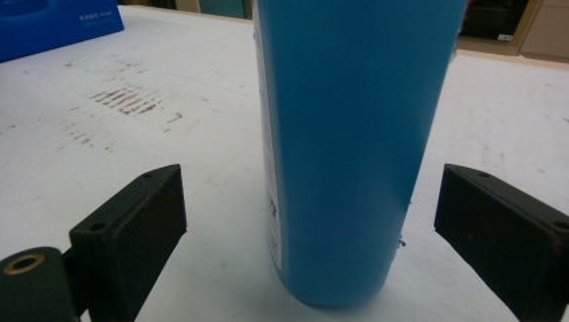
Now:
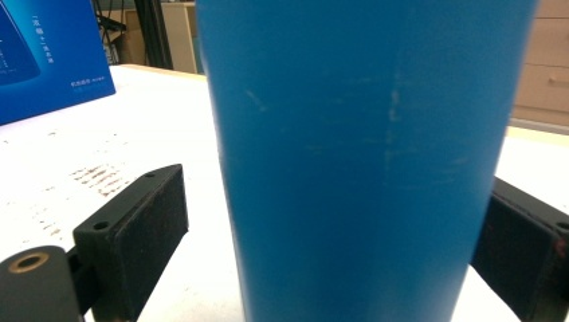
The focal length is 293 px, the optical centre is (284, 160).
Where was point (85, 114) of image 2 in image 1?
[96, 48]
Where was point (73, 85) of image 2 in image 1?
[81, 18]
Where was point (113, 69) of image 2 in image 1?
[120, 7]
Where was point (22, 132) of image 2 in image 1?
[38, 63]
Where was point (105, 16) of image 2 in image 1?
out of view
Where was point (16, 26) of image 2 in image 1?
out of view
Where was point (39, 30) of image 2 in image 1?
out of view
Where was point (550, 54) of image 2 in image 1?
out of view
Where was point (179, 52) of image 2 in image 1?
out of view
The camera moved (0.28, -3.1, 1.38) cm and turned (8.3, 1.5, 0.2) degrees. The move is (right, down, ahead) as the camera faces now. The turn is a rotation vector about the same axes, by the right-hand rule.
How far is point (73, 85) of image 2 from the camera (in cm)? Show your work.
In image 1: (81, 18)
Lens distortion: small
With the camera's turn undone = (81, 18) rotated by (-8.3, -1.5, -0.2) degrees = (81, 66)
Parallax in y = 66 - 85 = -19 px
Pixels from centre = 66 - 160 = -94 px
Depth = (focal length * move down - pixels from centre * move ahead) / parallax = (293 * (-3.1) - (-94) * 1.38) / (-19) = (-908.3 - (-129.72)) / (-19) = -778.58 / (-19) = 41.0 cm
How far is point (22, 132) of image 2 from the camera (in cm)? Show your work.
In image 1: (38, 63)
Lens distortion: small
With the camera's turn undone = (38, 63) rotated by (-8.3, -1.5, -0.2) degrees = (34, 107)
Parallax in y = 107 - 132 = -25 px
Pixels from centre = 107 - 160 = -53 px
Depth = (focal length * move down - pixels from centre * move ahead) / parallax = (293 * (-3.1) - (-53) * 1.38) / (-25) = (-908.3 - (-73.14)) / (-25) = -835.16 / (-25) = 33.4 cm
